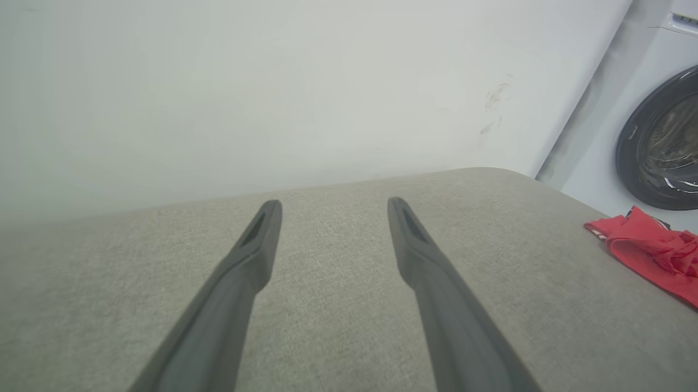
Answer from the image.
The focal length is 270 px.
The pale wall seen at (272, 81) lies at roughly 40.7 centimeters from the camera.
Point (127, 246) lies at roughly 21.0 centimeters from the camera.
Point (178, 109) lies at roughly 36.3 centimeters from the camera.
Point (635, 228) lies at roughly 31.5 centimeters from the camera.
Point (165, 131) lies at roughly 36.7 centimeters from the camera.
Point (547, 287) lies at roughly 23.3 centimeters from the camera.
